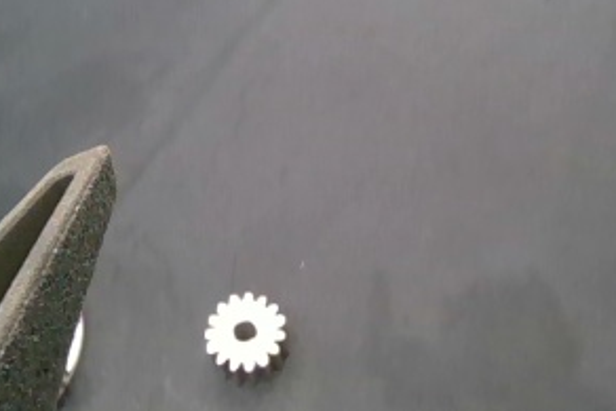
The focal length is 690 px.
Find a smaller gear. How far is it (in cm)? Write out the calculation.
Position in the image: (245, 334)
Opposite edges: (205, 338), (285, 338)
Apparent size = 285 - 205 = 80 px
Real size: about 5.2 cm
Depth = focal length * real size / apparent size = 690 * 5.2 / 80 = 44.9 cm
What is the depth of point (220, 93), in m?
0.58
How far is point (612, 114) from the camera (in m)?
0.55
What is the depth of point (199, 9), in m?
0.64
